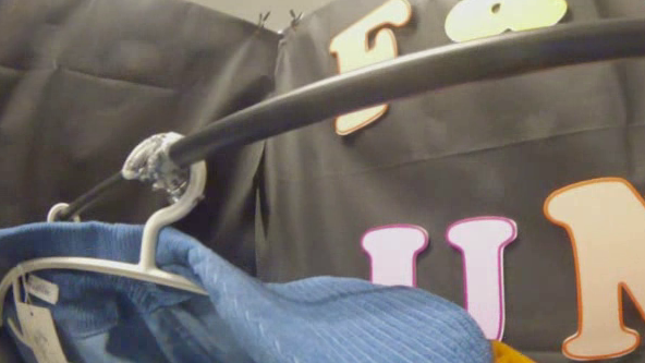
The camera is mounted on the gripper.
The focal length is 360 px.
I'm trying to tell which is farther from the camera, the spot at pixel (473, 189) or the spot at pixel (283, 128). It would be the spot at pixel (473, 189).
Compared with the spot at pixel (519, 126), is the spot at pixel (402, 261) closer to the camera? no
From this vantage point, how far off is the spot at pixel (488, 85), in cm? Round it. That's 52 cm.
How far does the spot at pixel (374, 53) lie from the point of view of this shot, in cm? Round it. Estimated at 74 cm.
